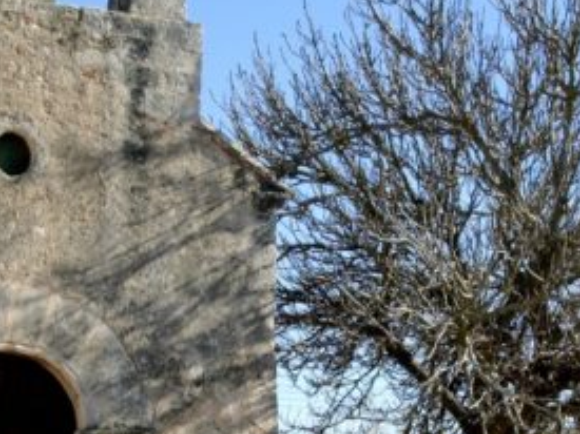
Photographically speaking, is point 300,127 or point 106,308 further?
point 300,127

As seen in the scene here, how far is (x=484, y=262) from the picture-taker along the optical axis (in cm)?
1675

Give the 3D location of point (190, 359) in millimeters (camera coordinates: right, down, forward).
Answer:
(-775, 1113, 14979)

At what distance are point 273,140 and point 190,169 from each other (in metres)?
2.72

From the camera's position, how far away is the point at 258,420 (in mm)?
15191

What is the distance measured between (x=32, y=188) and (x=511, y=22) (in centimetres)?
515

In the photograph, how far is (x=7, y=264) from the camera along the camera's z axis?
14303 mm

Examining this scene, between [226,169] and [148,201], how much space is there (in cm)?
77

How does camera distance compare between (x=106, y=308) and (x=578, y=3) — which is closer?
(x=106, y=308)

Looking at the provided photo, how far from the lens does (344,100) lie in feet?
57.3

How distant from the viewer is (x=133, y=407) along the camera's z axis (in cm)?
1467

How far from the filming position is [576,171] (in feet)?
55.6

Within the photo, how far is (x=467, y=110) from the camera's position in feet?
56.1

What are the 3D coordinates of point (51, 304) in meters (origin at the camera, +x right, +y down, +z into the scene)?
(-1.79, 0.66, 14.45)

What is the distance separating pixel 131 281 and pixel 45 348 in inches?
35.1

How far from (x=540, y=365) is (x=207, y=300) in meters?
3.57

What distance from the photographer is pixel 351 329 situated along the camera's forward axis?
17268 millimetres

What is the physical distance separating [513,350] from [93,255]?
4.19m

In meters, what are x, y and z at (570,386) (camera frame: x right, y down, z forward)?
(2.55, 1.54, 17.33)

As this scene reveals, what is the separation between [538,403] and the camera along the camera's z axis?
1710cm
